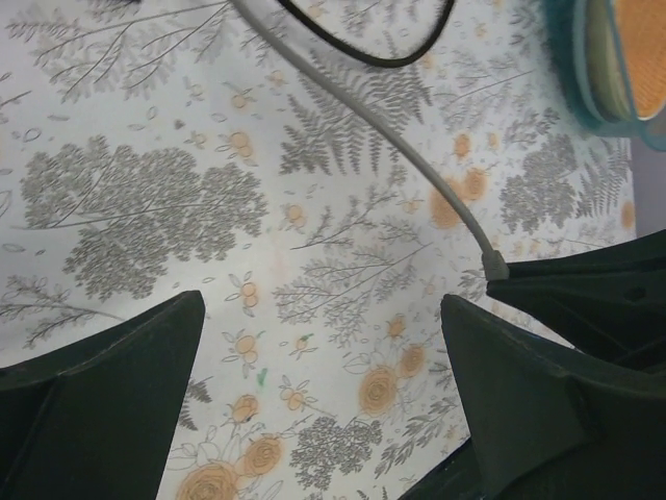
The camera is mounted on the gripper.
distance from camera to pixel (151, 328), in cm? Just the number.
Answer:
10.7
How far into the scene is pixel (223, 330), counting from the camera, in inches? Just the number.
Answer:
10.3
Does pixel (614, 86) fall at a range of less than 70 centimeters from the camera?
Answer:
yep
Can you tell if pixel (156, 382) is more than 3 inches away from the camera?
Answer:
yep
